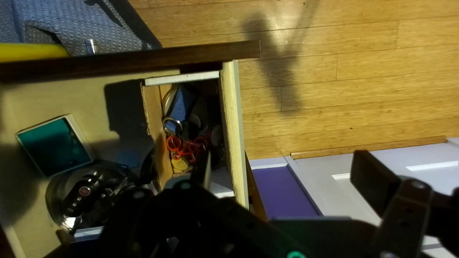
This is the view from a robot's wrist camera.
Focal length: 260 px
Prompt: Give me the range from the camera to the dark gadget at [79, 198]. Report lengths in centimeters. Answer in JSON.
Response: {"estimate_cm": 37.5}

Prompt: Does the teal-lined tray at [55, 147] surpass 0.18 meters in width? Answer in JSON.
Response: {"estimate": false}

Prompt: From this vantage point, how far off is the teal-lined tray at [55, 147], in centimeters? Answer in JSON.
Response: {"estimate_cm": 36.0}

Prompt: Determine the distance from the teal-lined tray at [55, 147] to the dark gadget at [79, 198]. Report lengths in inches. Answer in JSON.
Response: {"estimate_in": 3.1}

